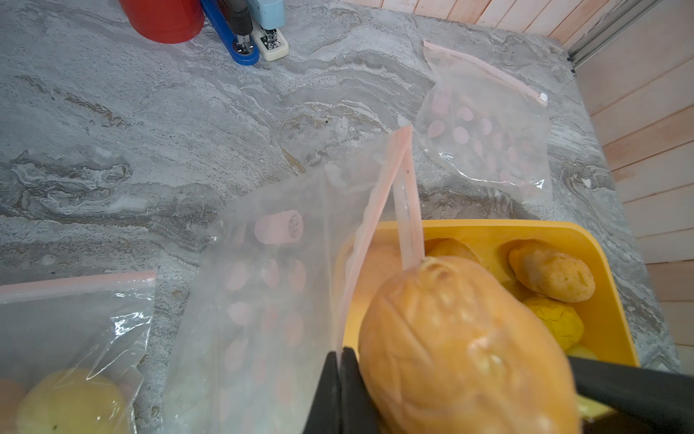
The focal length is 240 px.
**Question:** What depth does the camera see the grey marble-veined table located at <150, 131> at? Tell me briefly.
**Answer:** Somewhere near 282 mm.

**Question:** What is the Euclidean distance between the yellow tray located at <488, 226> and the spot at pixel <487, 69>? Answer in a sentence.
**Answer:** My estimate is 305 mm.

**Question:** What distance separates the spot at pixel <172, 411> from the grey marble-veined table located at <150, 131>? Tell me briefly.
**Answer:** Best guess: 278 mm.

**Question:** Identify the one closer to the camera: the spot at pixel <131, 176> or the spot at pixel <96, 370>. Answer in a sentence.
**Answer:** The spot at pixel <96, 370> is in front.

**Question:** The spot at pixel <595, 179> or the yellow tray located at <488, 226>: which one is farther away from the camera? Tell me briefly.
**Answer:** The spot at pixel <595, 179>, I'd say.

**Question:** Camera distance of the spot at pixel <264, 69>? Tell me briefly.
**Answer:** About 336 mm from the camera.

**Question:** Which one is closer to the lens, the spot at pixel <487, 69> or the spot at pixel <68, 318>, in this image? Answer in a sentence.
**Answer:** The nearer one is the spot at pixel <68, 318>.

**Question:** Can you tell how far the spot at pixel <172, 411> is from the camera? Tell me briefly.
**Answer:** 227 mm.

